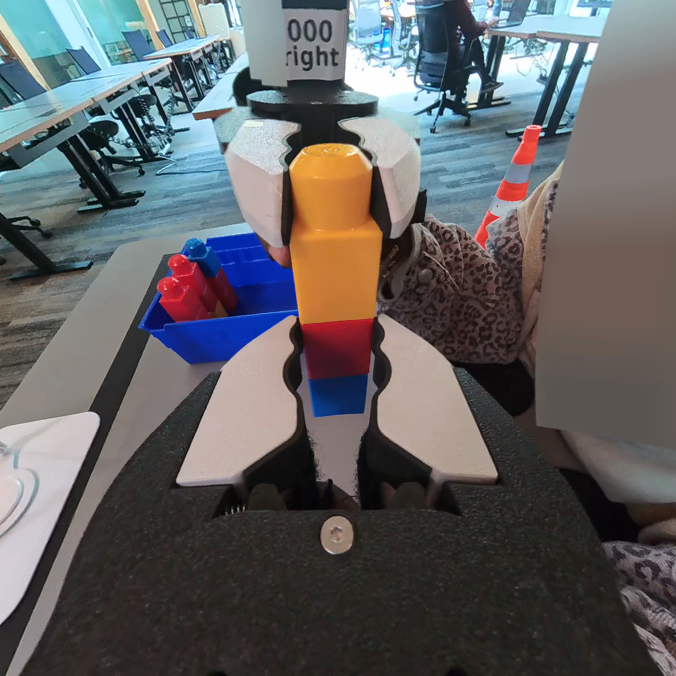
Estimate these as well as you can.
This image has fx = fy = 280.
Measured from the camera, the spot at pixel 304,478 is 31 centimeters away.
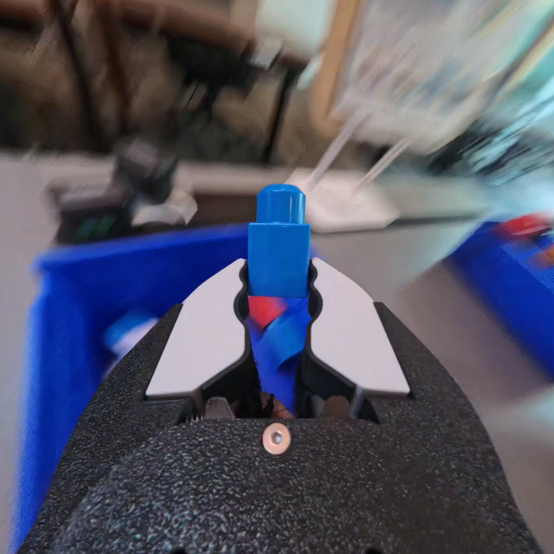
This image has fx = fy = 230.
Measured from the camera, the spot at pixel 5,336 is 21 centimeters away.
